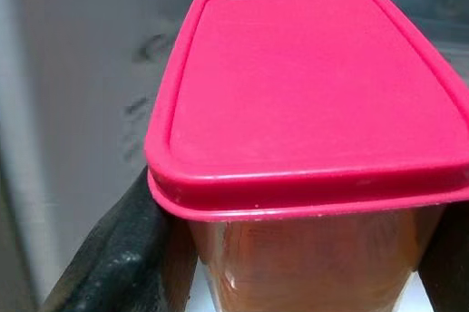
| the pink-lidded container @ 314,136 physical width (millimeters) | 79 |
